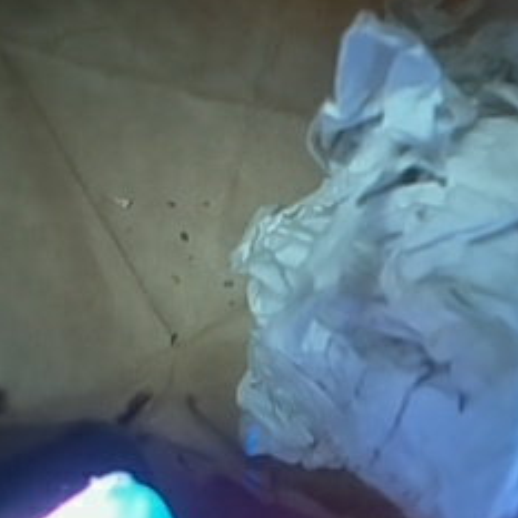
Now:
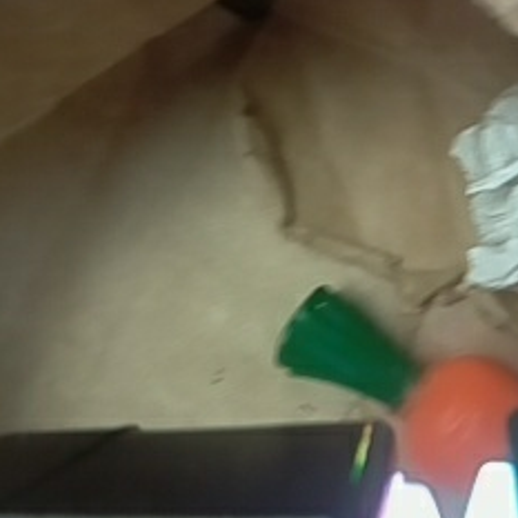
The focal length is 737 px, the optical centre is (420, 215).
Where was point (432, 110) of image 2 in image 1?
[38, 112]
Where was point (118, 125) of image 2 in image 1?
out of view
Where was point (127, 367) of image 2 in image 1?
out of view
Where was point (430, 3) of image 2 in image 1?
out of view
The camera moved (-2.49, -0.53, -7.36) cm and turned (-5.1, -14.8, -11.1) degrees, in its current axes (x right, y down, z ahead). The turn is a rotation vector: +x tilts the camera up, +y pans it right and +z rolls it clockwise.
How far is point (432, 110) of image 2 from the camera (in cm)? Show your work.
In image 1: (38, 112)
Lens distortion: too large to triangulate
Estimated depth ≈ 18.3 cm
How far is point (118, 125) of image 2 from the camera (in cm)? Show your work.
In image 1: out of view, so can't triangulate
Estimated depth ≈ 17.7 cm
